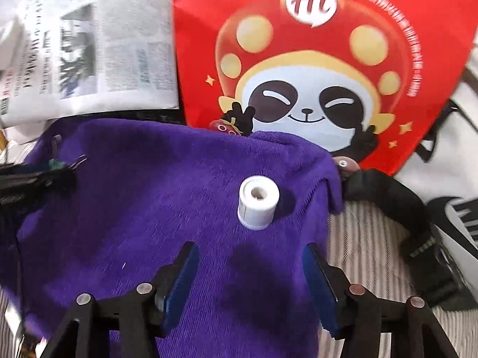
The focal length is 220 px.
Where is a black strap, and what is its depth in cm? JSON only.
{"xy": [404, 218], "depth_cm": 17.6}
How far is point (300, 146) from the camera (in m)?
0.172
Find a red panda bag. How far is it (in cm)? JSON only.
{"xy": [316, 56], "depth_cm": 12.5}
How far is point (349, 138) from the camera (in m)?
0.172
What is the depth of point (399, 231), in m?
0.183
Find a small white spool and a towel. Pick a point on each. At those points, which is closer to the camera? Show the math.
Small white spool: pixel (257, 202), depth ≈ 15.0 cm
Towel: pixel (147, 205), depth ≈ 17.4 cm
Depths: 15.0 < 17.4
Closer: small white spool
